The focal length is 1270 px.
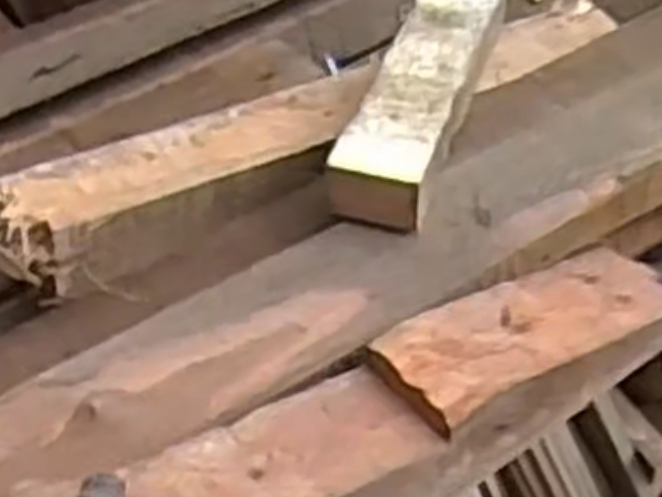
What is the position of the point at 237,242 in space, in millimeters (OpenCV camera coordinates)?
(-47, -3, 640)

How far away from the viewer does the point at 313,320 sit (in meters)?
0.589

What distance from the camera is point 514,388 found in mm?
556

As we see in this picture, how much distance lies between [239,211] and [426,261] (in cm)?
10.0

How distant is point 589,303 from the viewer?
1.998ft

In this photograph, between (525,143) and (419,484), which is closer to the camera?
(419,484)

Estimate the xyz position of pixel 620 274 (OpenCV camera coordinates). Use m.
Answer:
(0.147, 0.013, 0.638)

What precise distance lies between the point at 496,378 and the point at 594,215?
4.80 inches

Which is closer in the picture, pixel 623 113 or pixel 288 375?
pixel 288 375

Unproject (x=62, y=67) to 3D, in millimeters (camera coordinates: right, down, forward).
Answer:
(-142, -96, 680)

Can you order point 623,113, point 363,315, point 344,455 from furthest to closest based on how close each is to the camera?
point 623,113
point 363,315
point 344,455

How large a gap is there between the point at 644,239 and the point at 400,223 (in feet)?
0.518

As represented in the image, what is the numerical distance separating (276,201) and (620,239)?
182mm

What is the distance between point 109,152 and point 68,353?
0.101 m

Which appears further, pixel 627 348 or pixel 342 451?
pixel 627 348

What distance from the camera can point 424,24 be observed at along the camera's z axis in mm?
667

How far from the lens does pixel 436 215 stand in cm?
60.5

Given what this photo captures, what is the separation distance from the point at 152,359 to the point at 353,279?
0.100 meters

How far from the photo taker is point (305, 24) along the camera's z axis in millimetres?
736

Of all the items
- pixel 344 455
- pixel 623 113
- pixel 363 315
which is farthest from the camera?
pixel 623 113

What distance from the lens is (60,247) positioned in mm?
588

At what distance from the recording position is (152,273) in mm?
626

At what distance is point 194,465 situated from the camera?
0.518 m
